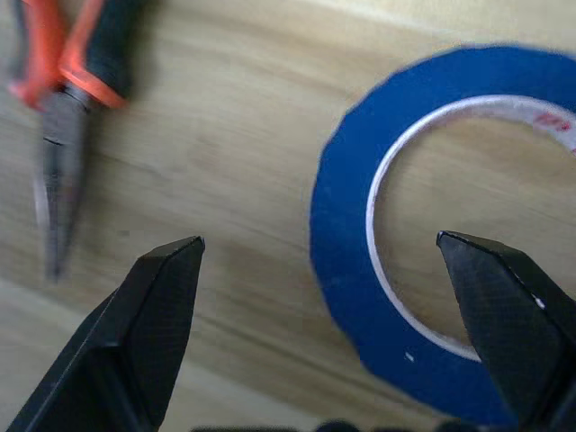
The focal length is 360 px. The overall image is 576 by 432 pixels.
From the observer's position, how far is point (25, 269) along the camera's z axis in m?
0.133

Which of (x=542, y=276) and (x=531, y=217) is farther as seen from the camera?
(x=531, y=217)

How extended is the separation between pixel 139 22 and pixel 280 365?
0.415 ft

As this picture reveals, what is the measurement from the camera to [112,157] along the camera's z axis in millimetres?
124

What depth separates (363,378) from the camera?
0.112 meters

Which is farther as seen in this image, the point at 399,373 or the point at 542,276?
the point at 399,373

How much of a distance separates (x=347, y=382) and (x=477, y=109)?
9.3 cm

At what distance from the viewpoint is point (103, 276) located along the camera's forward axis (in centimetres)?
12.8

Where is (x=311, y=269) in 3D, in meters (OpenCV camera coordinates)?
(0.009, 0.017, 0.114)

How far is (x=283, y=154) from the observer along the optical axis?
0.116 m

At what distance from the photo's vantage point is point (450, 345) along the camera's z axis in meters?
0.103

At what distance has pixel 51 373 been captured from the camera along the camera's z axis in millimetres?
58

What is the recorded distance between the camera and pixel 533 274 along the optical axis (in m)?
0.071

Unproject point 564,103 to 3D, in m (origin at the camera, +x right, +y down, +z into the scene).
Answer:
(0.079, -0.032, 0.098)

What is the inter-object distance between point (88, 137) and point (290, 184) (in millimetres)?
72

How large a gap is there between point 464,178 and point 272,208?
61 millimetres

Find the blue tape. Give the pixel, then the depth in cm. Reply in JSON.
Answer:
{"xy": [423, 261], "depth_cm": 10.9}
